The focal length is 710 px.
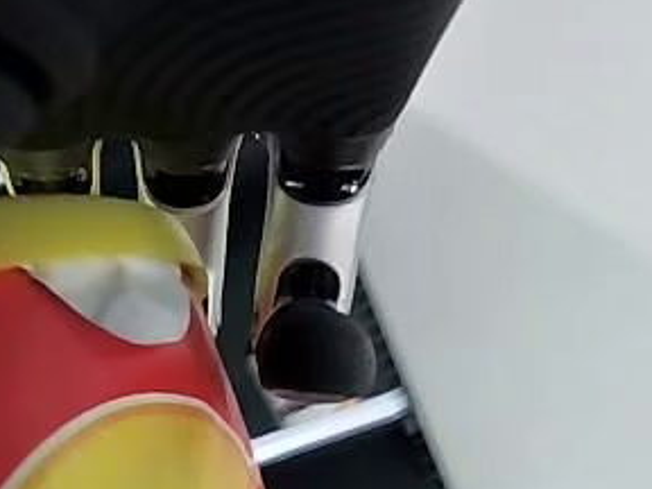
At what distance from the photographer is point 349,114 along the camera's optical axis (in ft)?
0.33

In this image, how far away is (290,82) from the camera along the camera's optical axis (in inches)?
3.52

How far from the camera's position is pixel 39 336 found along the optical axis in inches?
2.91

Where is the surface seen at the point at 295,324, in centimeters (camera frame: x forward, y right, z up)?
(13.7, -0.5, -1.5)

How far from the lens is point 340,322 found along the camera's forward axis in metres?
0.14

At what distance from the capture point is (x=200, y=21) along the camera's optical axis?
71 mm

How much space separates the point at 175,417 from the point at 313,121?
0.04 metres

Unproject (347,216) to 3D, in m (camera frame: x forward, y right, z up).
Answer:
(0.140, 0.004, 0.005)

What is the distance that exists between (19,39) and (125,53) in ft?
0.06

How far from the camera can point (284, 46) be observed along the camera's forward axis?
0.266ft

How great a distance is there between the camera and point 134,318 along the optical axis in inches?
3.21

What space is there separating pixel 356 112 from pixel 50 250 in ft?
0.14

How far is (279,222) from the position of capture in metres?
0.14

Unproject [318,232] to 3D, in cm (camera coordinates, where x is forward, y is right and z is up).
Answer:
(14.6, -0.2, 0.2)

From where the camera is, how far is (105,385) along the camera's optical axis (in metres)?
0.08
